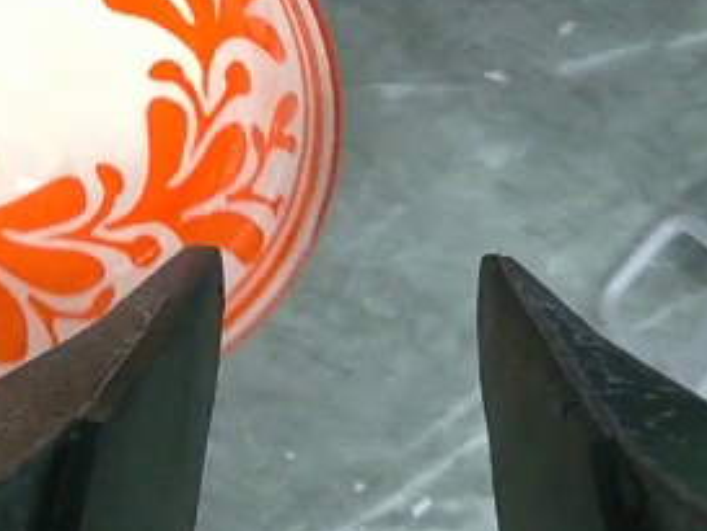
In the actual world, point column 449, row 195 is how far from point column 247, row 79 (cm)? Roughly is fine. They're about 7 cm apart.
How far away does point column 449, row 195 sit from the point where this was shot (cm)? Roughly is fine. I'd estimate 25 cm.
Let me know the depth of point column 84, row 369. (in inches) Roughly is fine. I'd say 4 in.
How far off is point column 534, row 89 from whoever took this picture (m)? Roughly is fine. About 0.25 m.
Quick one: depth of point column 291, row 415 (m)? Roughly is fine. Looks like 0.28 m.
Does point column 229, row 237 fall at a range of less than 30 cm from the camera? Yep
